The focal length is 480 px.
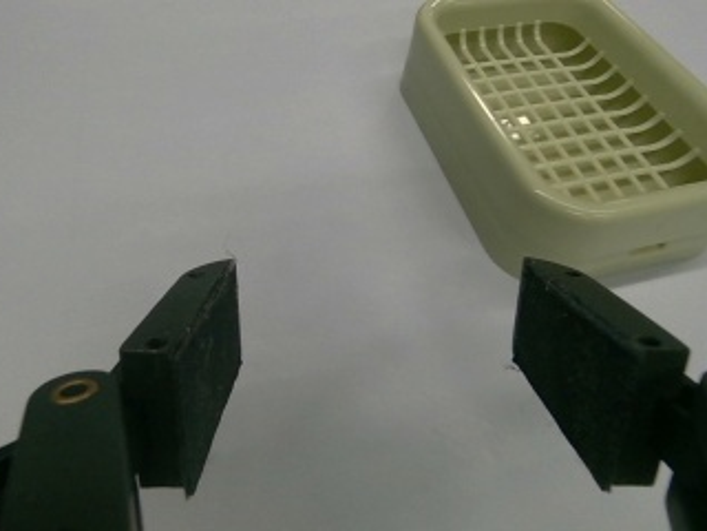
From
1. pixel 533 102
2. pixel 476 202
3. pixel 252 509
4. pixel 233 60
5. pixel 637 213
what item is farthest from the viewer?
pixel 233 60

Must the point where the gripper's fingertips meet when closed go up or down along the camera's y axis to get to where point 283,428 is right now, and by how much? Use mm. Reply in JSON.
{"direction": "down", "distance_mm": 36}

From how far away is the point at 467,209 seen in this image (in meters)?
0.17

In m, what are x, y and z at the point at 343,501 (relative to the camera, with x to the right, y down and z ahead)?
(-0.003, 0.059, 0.119)

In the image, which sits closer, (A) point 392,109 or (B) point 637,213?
(B) point 637,213

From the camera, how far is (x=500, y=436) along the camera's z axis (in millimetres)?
131

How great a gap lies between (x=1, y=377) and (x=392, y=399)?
0.362ft

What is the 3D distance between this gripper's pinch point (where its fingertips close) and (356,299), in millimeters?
38

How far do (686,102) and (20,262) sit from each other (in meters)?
0.23

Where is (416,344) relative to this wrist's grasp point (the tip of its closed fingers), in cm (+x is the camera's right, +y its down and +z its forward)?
(1.5, 1.6, 3.0)

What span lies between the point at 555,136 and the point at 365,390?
0.12 metres

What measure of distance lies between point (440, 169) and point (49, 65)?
0.18 metres

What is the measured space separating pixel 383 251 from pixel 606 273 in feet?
0.24

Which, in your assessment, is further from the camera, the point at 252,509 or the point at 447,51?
the point at 447,51

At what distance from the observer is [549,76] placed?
0.20 meters

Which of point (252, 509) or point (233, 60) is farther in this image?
point (233, 60)

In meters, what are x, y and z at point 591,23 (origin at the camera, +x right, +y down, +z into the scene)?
(0.098, -0.100, 0.203)

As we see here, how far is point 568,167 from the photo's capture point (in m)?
0.17

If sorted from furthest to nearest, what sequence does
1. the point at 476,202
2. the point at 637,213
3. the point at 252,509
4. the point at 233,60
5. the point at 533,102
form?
the point at 233,60 → the point at 533,102 → the point at 476,202 → the point at 637,213 → the point at 252,509

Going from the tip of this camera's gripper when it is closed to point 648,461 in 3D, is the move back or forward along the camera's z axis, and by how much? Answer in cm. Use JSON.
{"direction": "back", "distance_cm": 4.1}

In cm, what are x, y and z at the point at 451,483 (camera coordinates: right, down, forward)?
(2.5, 5.6, 12.3)

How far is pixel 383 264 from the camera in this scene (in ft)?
0.52

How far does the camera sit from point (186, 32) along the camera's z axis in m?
0.23

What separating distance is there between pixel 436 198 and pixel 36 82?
0.587 feet

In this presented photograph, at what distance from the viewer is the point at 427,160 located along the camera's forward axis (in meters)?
0.19

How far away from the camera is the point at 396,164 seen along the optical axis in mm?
186

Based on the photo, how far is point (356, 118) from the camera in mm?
200
